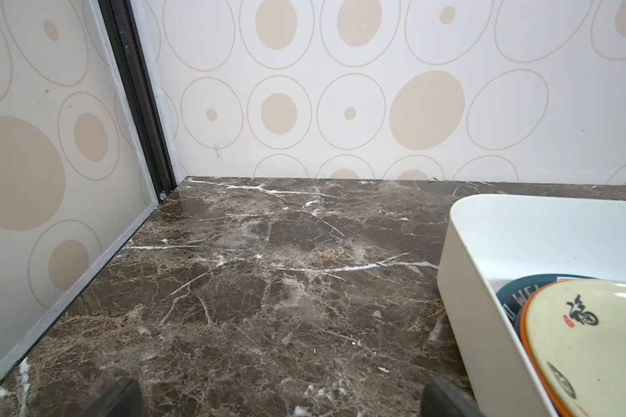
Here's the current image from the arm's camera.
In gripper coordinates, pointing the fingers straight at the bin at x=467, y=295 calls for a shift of 132 mm to the right and 38 mm down.
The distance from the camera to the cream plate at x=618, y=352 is 173 mm.
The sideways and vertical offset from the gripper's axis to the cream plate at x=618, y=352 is 207 mm to the right and 51 mm down.
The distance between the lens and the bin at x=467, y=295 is 198 mm.
